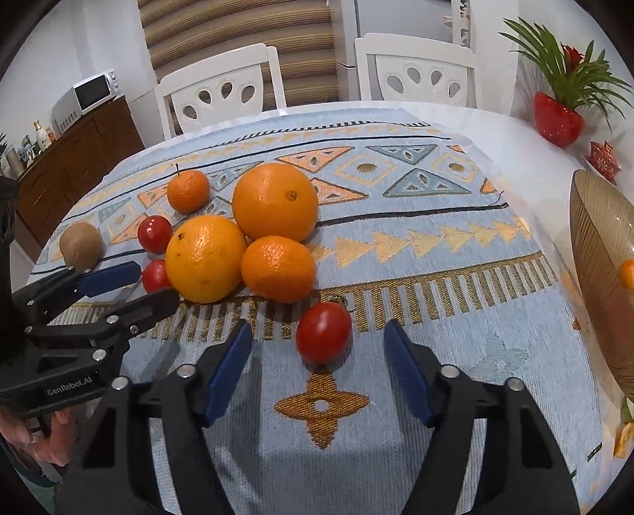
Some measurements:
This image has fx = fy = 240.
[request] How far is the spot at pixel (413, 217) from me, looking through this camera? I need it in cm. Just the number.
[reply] 17.6
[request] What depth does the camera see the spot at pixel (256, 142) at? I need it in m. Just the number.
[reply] 0.286
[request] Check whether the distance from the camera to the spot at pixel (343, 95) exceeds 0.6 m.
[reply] Yes.
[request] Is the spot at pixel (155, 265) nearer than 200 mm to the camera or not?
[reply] Yes.
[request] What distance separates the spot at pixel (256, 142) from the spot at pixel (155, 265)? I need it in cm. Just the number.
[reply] 21.5
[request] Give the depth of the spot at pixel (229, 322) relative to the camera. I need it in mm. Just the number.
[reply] 140
